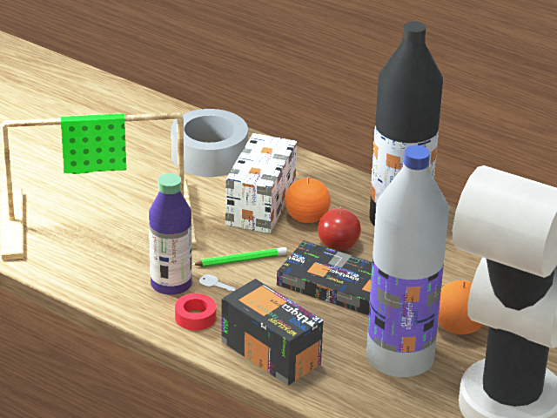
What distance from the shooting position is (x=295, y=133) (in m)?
3.972

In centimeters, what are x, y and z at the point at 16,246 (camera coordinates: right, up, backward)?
(-36.1, -5.1, -232.4)

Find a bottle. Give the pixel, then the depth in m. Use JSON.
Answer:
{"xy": [407, 269], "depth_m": 2.036}

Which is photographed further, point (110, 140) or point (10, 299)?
point (10, 299)

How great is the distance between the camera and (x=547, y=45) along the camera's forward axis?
4349 millimetres

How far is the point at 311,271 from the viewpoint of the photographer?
2.270 metres

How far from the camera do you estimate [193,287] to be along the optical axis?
2.275 m

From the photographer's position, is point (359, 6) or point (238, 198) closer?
point (238, 198)

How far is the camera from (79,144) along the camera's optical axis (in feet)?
7.572

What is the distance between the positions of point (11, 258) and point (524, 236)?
0.817m

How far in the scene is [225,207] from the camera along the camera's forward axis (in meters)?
2.380

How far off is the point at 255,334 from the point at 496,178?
1.432ft

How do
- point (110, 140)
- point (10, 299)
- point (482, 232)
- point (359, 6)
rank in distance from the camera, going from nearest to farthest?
point (482, 232) < point (110, 140) < point (10, 299) < point (359, 6)

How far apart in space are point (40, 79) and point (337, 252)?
67.6cm

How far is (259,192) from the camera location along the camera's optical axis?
92.40 inches

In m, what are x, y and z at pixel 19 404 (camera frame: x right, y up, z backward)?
(-0.487, -0.367, -3.167)

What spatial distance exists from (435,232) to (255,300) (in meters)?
0.264

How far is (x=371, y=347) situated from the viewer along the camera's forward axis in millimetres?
2138
